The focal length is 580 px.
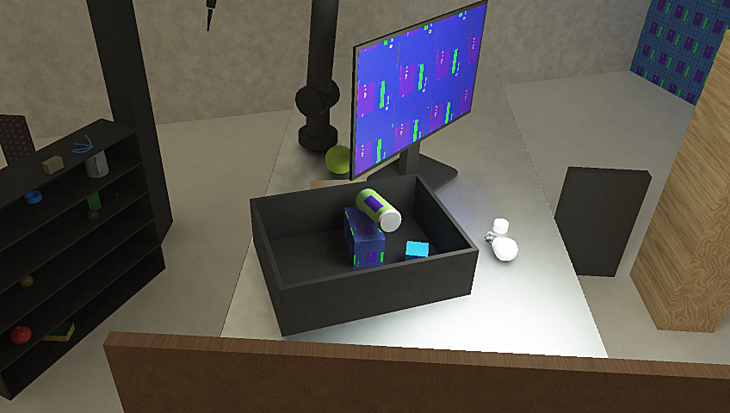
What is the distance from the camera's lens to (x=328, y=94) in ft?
5.32

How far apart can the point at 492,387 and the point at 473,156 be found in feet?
3.69

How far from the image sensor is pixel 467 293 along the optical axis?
1.21 meters

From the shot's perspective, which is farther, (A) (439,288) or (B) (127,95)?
(B) (127,95)

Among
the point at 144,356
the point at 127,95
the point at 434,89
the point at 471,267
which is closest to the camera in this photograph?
the point at 144,356

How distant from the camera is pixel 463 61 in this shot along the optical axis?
5.044ft

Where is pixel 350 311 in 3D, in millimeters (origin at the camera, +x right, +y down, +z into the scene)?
(-27, 204, 1126)

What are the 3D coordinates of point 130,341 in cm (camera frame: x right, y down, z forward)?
(-25.5, 14.6, 63.3)

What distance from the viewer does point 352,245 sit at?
1.25 meters

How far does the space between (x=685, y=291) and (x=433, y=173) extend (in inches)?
50.42

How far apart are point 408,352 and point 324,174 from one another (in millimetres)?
995

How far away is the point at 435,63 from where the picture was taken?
1.43 m

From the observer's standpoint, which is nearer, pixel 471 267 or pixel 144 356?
pixel 144 356

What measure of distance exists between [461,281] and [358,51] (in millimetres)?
515

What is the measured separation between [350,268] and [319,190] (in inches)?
7.41

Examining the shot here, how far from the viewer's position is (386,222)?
119.0 cm

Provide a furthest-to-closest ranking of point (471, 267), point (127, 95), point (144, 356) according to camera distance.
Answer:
point (127, 95) → point (471, 267) → point (144, 356)

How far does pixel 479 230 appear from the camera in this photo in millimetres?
1405

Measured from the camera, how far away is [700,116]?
211.8 centimetres

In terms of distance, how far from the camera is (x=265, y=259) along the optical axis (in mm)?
1158

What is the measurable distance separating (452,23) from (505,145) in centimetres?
47.9

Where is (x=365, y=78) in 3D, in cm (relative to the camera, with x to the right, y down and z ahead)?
(0.1, -27.2, 124.1)

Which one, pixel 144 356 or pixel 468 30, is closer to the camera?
pixel 144 356
